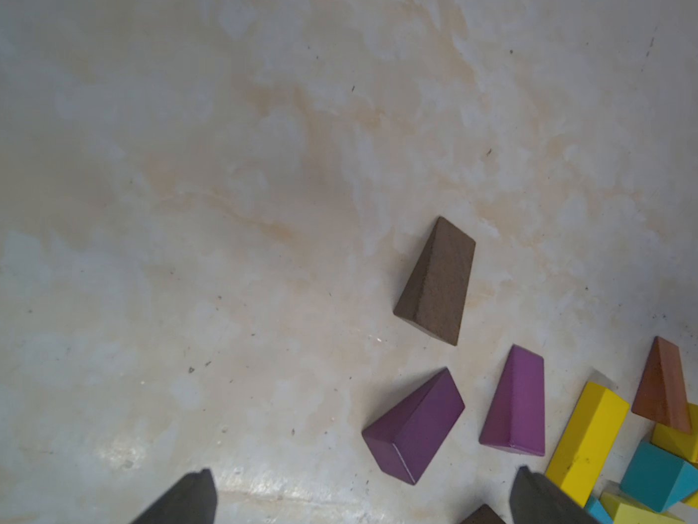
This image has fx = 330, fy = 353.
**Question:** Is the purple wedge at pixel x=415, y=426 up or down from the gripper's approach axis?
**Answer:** Down

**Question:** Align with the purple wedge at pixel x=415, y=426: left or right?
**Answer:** Right

